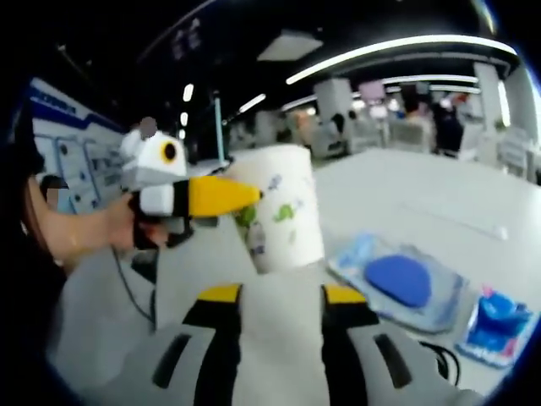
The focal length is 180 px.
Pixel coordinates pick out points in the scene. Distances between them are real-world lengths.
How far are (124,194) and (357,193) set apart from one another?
20.41 inches

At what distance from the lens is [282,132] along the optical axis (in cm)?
468.4

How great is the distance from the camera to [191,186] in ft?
0.349

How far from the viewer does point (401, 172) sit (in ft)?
1.765

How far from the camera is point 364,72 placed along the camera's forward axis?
11.557 feet

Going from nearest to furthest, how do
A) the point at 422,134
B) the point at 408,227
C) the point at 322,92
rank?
the point at 408,227, the point at 422,134, the point at 322,92

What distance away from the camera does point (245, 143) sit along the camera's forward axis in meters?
4.868

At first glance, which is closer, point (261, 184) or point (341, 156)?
point (261, 184)

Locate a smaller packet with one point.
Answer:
(499, 326)

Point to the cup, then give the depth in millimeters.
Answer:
[279, 220], 120 millimeters

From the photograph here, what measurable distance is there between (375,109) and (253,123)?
11.074ft

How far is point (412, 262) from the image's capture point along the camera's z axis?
0.653 ft

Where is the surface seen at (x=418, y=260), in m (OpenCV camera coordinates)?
(0.209, 0.080, 0.198)

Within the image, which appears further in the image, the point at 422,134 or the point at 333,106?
the point at 333,106

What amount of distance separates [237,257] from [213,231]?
16.9cm

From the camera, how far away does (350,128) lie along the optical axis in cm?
247.0

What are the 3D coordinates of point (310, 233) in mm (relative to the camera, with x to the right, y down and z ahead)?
(23, 20, 126)

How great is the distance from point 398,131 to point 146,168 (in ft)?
7.951

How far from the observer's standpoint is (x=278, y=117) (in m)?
4.648
